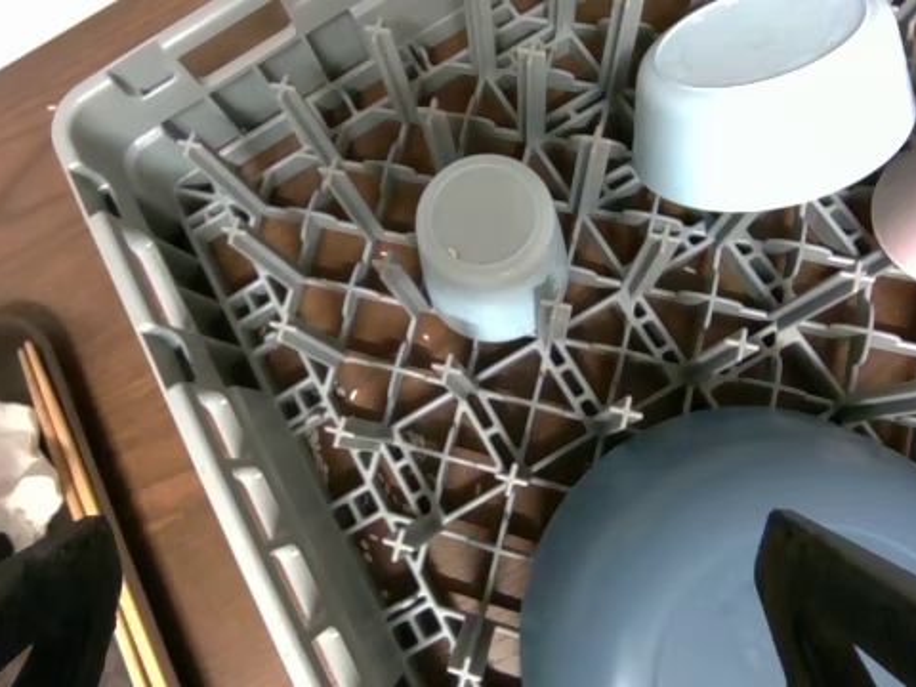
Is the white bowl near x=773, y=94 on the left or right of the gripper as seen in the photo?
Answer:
right
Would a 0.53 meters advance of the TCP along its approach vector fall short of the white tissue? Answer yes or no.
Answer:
no
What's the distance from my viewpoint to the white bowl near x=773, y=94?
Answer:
0.232 meters
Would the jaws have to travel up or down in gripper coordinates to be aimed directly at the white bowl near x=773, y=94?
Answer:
up
